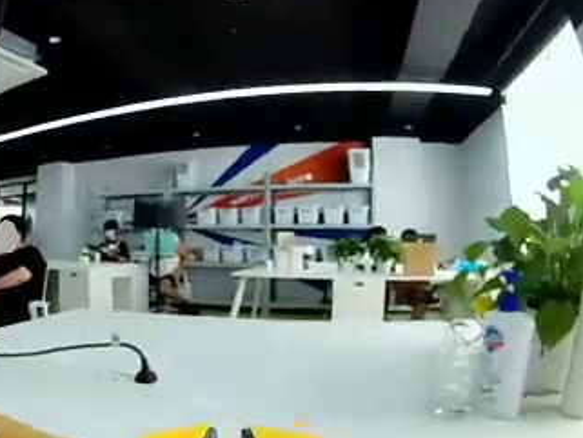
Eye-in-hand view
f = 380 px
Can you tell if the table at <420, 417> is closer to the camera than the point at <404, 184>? yep
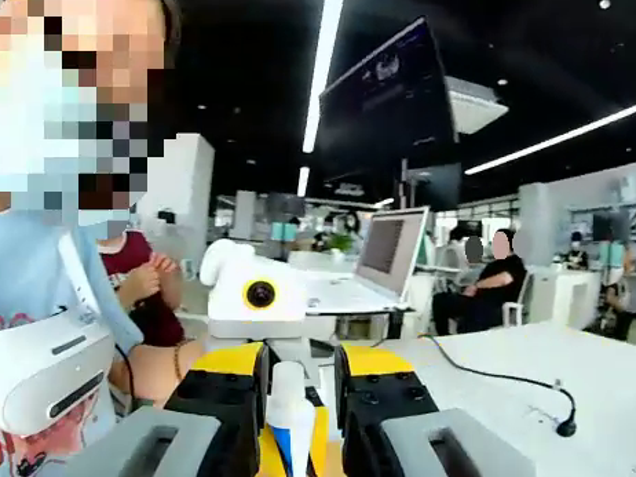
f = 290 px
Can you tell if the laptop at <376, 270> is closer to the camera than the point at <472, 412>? nope
